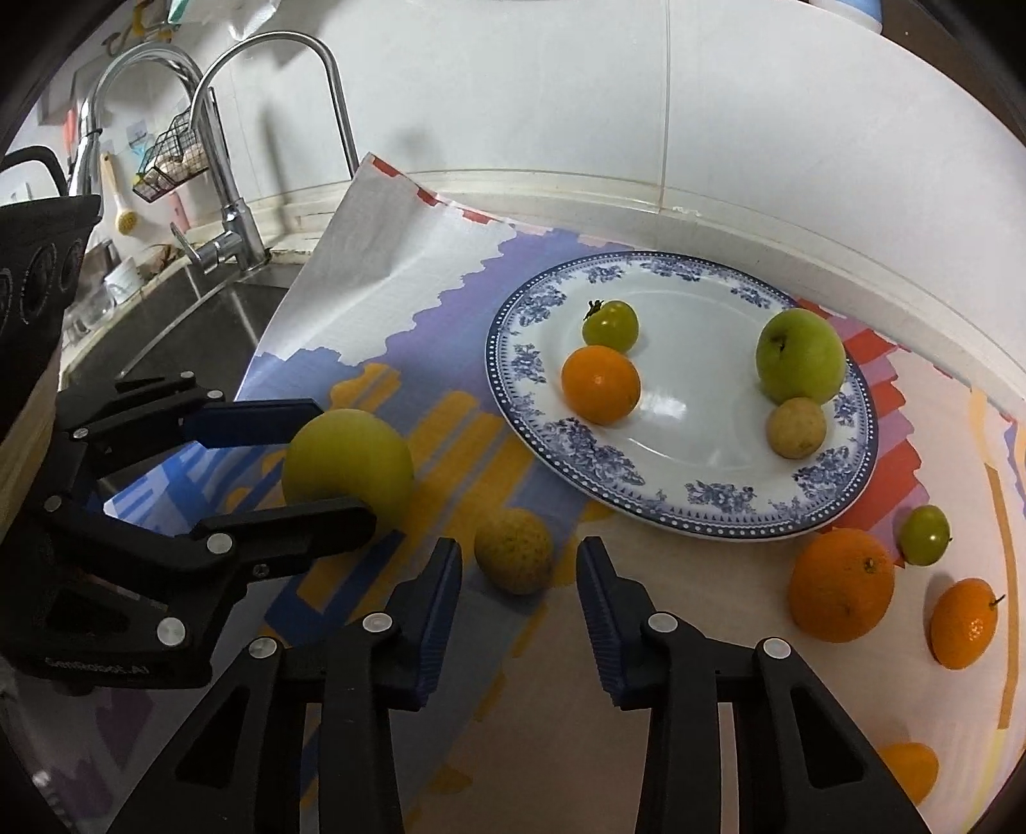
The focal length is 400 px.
<question>If the camera's axes are x right, y down, z forward, what are the coordinates of the dark calyx relative to the camera, in millimetres?</question>
<answer>37, -65, 186</answer>
<question>so where's the green apple relative to the camera? x, y, z please, in millimetres, axes x right, y down, z forward.</question>
<answer>124, -38, 139</answer>
